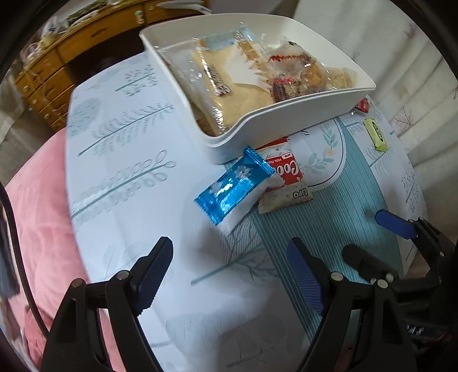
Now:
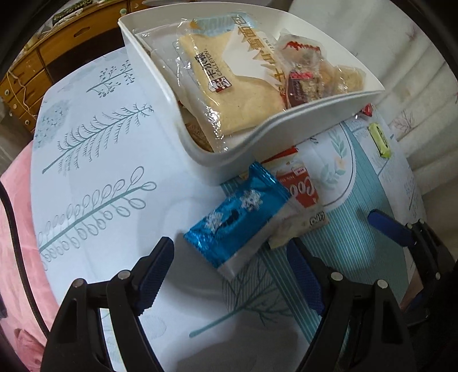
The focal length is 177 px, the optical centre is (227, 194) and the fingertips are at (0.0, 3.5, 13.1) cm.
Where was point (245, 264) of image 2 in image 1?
[238, 222]
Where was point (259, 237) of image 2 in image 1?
[248, 200]
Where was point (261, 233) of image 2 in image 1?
[249, 197]
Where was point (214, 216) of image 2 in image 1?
[216, 184]
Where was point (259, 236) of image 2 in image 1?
[248, 200]
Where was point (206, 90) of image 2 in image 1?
[212, 95]
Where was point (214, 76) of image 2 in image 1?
[218, 84]
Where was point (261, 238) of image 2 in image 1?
[250, 202]
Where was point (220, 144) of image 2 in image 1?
[222, 133]
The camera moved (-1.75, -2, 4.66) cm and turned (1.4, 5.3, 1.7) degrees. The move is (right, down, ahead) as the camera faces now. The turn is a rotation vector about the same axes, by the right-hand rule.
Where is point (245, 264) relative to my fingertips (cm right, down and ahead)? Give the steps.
In image 1: (238, 222)
Lens distortion: small
Corrected for the turn = (238, 222) rotated by (-1.4, -5.3, -1.7) degrees = (223, 226)
Disparity in y = 226 - 264 = -38 px
Pixels from centre = 226 - 194 = 32 px
Depth = (focal length × move down - pixels from centre × move ahead) / disparity = (177 × (-2) - 32 × 4.66) / (-38) = (-354 - 149.12) / (-38) = -503.12 / (-38) = 13.2 cm
Right of the camera ≈ 1.4 cm
Down from the camera ≈ 5.6 cm
Offset = (right, down, depth) - fingertips = (1.4, 5.6, 13.2) - (0.0, 3.5, 13.1) = (1.4, 2.1, 0.1) cm
Would closing now pinch that exact spot? no
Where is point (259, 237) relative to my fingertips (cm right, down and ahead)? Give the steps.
In image 1: (248, 200)
Lens distortion: small
Corrected for the turn = (248, 200) rotated by (-1.4, -5.3, -1.7) degrees = (232, 204)
Disparity in y = 204 - 237 = -33 px
Pixels from centre = 204 - 194 = 10 px
Depth = (focal length × move down - pixels from centre × move ahead) / disparity = (177 × (-2) - 10 × 4.66) / (-33) = (-354 - 46.6) / (-33) = -400.6 / (-33) = 12.1 cm
Right of the camera = (x - centre x) × depth / focal length = (259 - 227) × 12.1 / 177 = 2.2 cm
Down from the camera = (y - centre y) × depth / focal length = (237 - 194) × 12.1 / 177 = 2.9 cm
Offset = (right, down, depth) - fingertips = (2.2, 2.9, 12.1) - (0.0, 3.5, 13.1) = (2.2, -0.6, -1.0) cm
Would closing now pinch that exact spot? maybe
